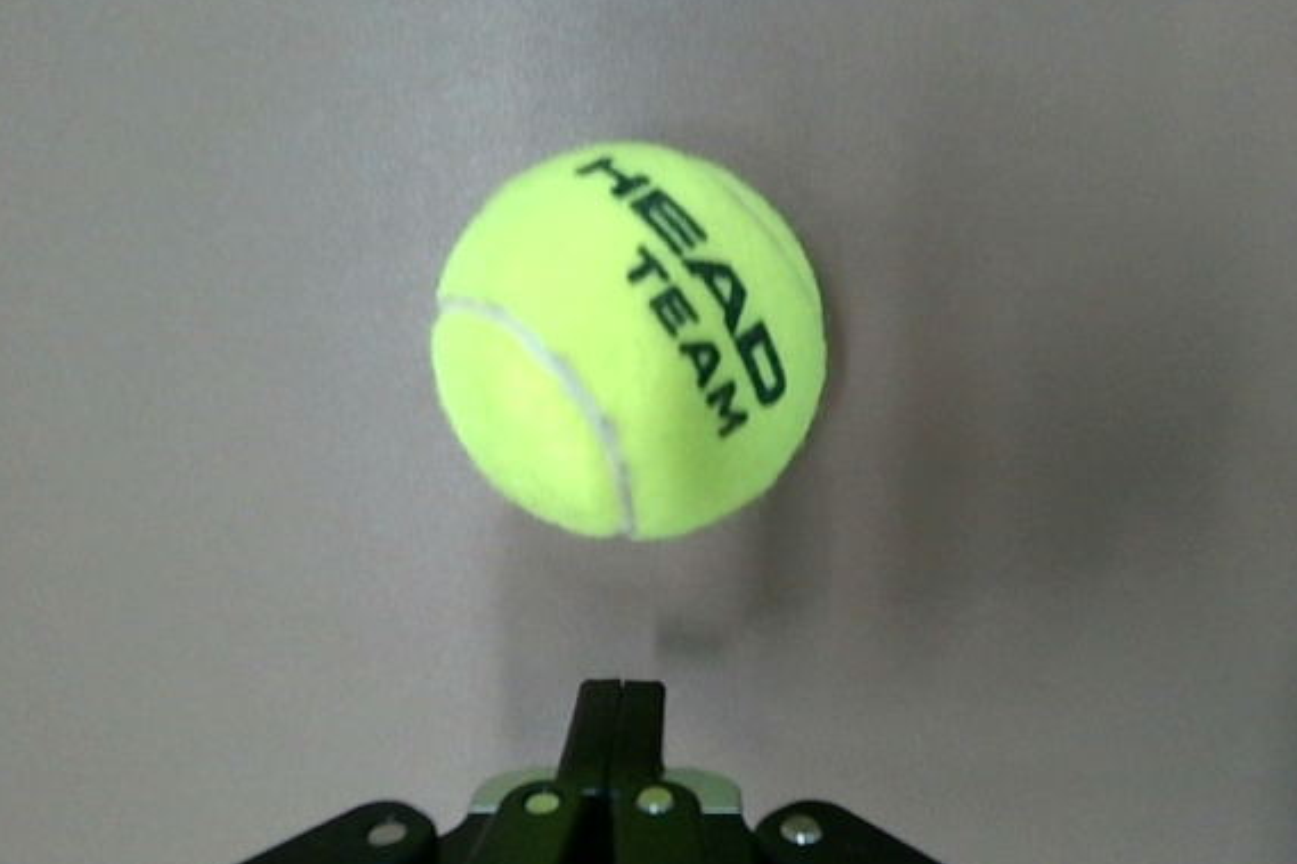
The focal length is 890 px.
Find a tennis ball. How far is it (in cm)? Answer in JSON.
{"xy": [630, 331], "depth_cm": 11.8}
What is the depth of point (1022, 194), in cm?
16.2
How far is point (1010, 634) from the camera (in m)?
0.182
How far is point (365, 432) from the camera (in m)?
0.178
